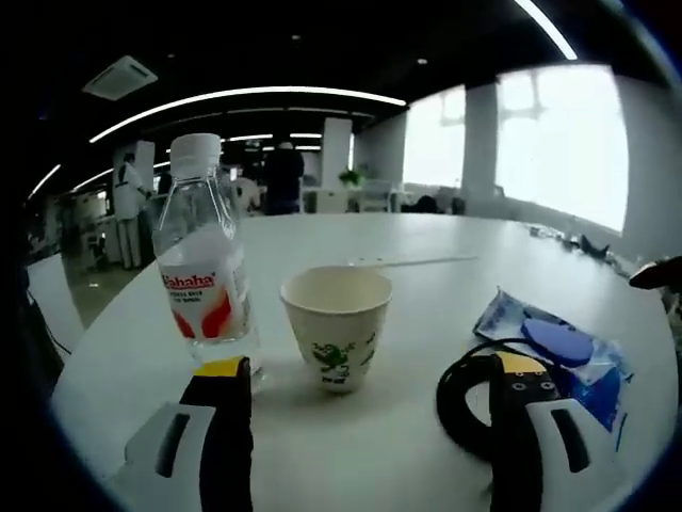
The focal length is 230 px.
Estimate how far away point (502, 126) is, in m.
2.067
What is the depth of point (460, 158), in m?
2.887
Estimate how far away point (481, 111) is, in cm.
229.4
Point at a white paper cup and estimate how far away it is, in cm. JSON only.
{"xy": [337, 304], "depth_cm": 17.7}
